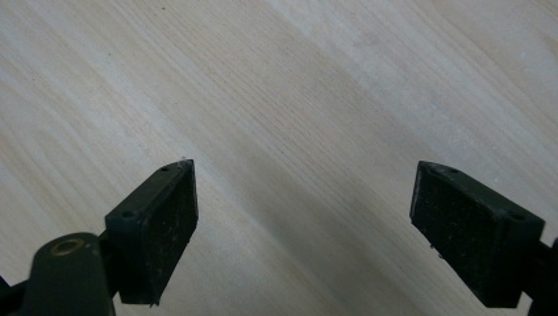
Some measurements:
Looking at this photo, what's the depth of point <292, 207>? The depth is 13.0 centimeters.
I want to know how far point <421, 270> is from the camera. Its depth is about 12.4 centimeters.
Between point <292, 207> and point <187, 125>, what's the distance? Roughly 6.2 centimeters in a straight line.
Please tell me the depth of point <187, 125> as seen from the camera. About 13.4 centimeters.
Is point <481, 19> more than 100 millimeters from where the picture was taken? Yes
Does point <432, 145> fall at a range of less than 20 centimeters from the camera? Yes
